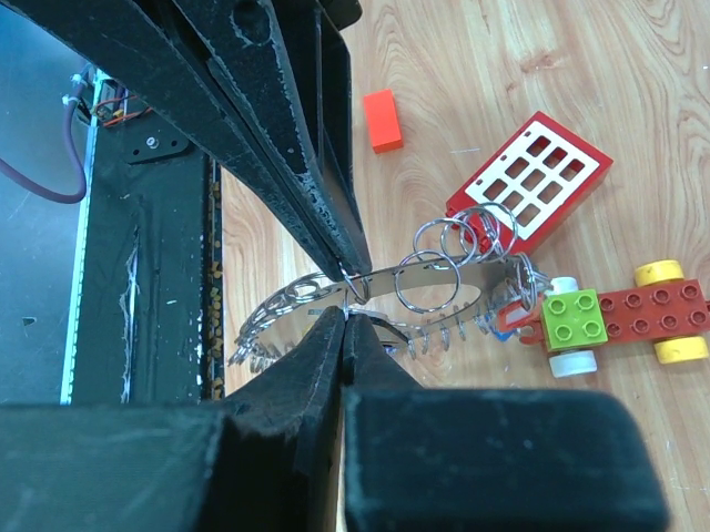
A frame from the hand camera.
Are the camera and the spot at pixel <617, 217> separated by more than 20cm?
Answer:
Yes
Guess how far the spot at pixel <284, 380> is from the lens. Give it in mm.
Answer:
About 91mm
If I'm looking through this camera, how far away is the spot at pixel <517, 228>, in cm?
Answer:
About 31.1cm
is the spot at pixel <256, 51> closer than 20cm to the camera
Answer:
Yes
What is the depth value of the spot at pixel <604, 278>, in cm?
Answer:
About 32.3cm
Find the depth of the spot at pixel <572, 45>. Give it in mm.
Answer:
About 378mm
